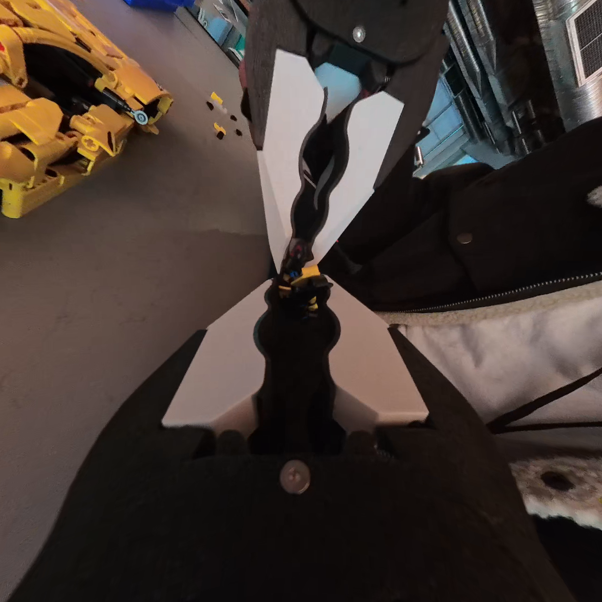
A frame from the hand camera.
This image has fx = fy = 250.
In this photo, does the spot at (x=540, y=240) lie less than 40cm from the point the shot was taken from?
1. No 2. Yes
2.
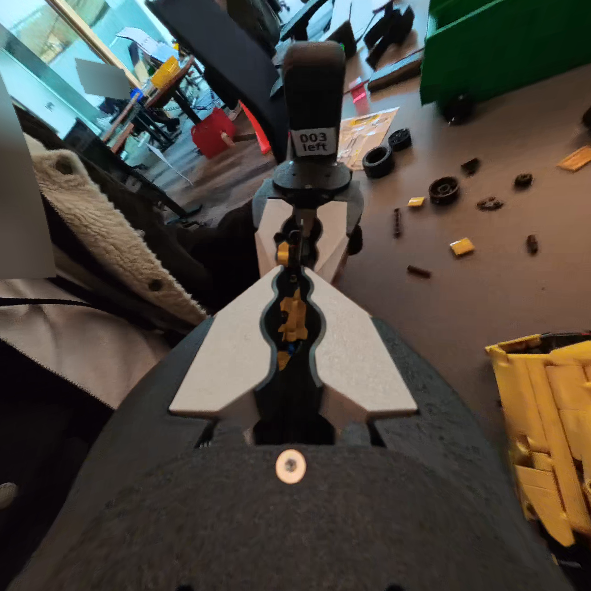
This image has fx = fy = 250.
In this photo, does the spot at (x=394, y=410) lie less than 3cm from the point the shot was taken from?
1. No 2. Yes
1.
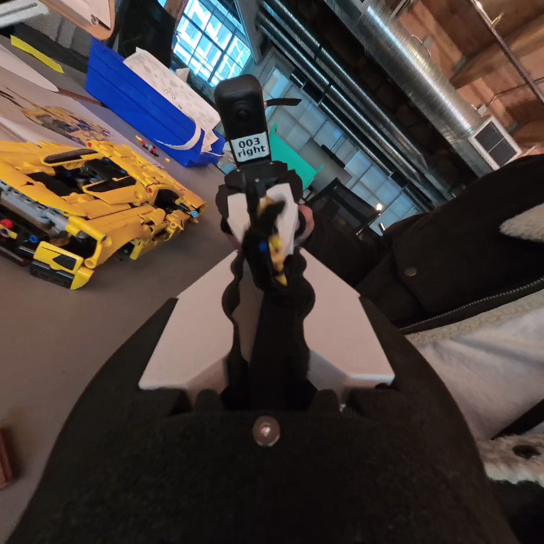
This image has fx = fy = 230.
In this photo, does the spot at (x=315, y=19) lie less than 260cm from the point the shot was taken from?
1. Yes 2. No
2.
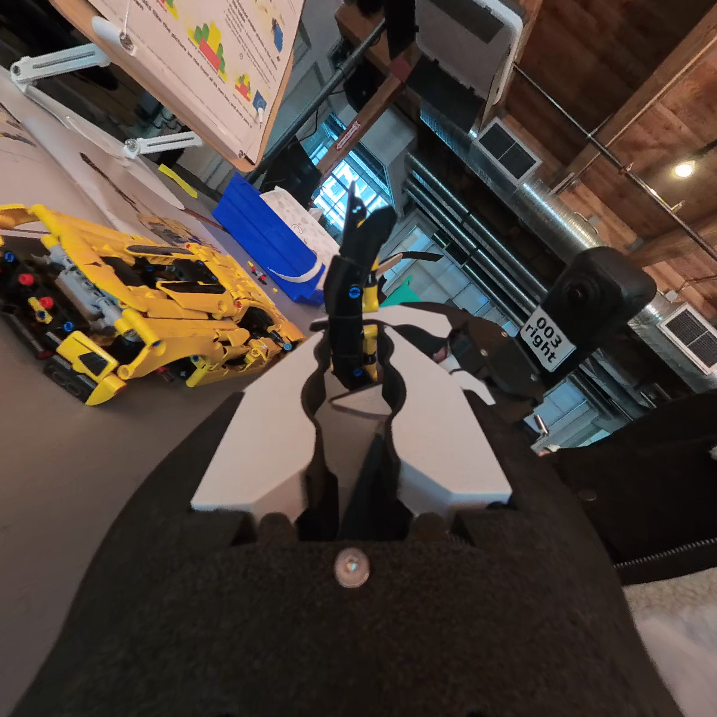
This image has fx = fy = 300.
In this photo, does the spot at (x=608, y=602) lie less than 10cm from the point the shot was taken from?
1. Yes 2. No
1.
